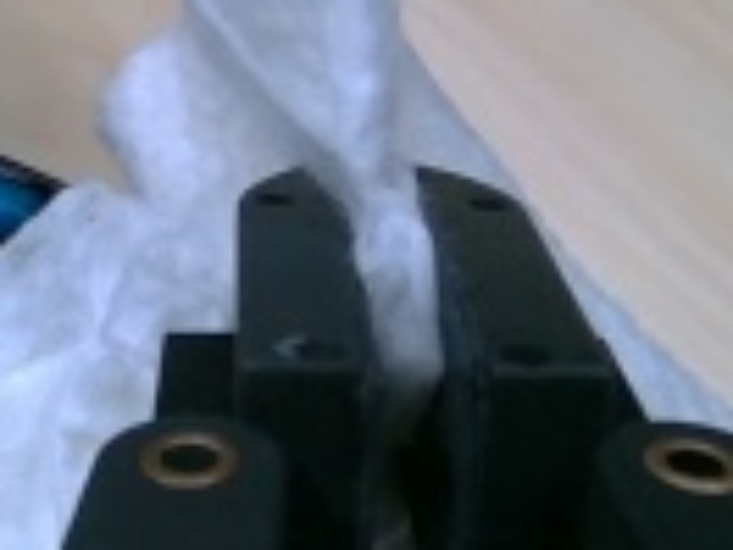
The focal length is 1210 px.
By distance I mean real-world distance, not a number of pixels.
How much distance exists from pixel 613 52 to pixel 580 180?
1.28 inches

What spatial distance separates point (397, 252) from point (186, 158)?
0.027 meters

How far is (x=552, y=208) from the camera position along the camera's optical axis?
0.704ft

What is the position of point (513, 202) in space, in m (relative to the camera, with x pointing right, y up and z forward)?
(0.012, 0.006, 0.099)

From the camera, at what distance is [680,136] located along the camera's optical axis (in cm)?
22.5

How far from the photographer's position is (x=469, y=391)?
0.258ft

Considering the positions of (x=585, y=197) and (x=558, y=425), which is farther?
(x=585, y=197)

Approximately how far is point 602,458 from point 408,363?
0.87 inches

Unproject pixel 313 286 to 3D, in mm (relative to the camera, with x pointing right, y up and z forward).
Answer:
(-4, -1, 85)

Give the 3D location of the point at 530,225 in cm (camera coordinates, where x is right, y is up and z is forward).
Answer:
(1.3, 0.4, 9.6)

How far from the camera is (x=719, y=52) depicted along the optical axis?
0.776ft

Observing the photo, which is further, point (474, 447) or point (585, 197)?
point (585, 197)

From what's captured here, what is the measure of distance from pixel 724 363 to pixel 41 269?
12.1 centimetres

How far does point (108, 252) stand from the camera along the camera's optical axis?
0.371 feet

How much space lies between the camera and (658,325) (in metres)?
0.203

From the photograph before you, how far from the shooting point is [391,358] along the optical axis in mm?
92

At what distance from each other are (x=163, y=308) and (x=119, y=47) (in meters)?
0.138

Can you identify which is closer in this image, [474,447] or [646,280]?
[474,447]

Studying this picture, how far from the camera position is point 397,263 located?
0.313ft

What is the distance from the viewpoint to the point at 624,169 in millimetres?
220

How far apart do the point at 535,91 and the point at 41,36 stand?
9.6 cm
